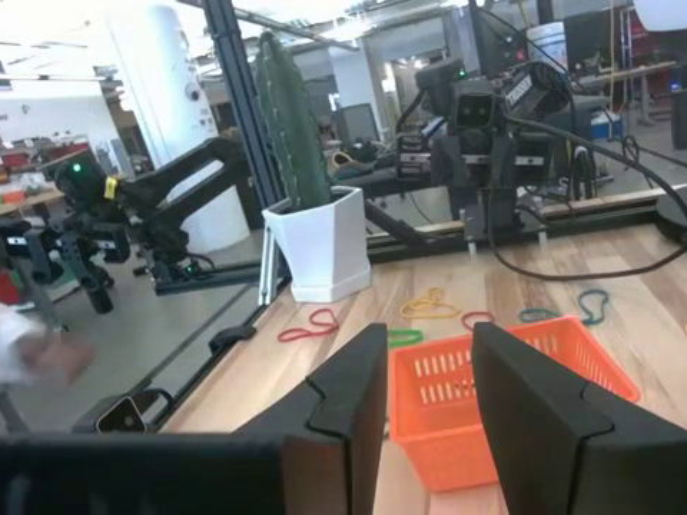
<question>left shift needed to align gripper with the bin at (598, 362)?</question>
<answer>no</answer>
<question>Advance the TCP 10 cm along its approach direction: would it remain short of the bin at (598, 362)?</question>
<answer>yes</answer>
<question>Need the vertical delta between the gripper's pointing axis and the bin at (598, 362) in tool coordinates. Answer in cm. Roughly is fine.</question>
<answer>down by 12</answer>
